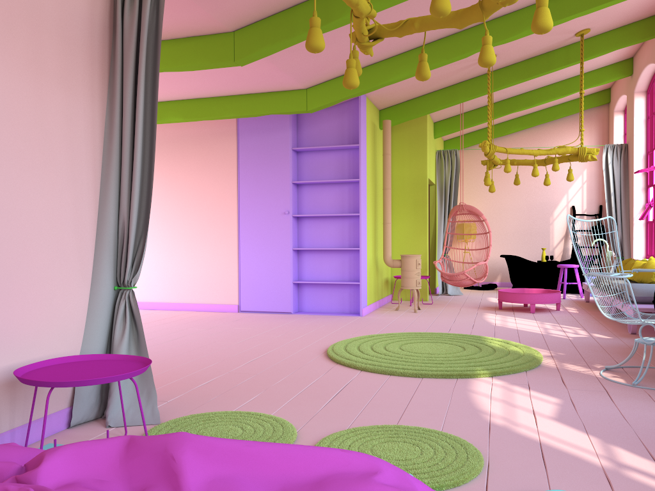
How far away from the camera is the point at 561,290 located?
35.7 feet

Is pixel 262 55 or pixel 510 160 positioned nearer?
pixel 262 55

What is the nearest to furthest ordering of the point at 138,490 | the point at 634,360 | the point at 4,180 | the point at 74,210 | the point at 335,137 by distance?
the point at 138,490
the point at 4,180
the point at 74,210
the point at 634,360
the point at 335,137

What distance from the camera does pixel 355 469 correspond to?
1.57 metres

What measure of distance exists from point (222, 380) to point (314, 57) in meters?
3.70

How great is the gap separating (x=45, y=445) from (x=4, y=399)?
32 cm

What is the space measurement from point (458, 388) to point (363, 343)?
1582 millimetres

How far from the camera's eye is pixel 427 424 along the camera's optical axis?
3.19 metres

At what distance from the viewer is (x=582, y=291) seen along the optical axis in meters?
10.0

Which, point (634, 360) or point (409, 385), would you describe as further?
point (634, 360)

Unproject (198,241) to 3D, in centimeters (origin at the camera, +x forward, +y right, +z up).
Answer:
(843, -192, 15)

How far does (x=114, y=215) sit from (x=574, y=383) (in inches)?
132

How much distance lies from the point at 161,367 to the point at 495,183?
957 centimetres

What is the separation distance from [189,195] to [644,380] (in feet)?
21.0

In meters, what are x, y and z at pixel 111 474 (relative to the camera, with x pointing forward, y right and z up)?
(1.56, -0.59, -0.61)

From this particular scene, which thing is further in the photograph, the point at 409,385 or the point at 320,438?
the point at 409,385

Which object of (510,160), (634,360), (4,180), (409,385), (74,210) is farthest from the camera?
(510,160)

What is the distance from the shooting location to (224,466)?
1.53 m

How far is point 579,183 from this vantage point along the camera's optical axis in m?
11.9

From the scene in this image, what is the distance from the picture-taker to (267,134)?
26.4ft

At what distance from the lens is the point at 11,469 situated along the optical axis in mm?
1597

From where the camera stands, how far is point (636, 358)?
4910mm

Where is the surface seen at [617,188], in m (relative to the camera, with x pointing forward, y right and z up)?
(9.95, 5.09, 1.12)
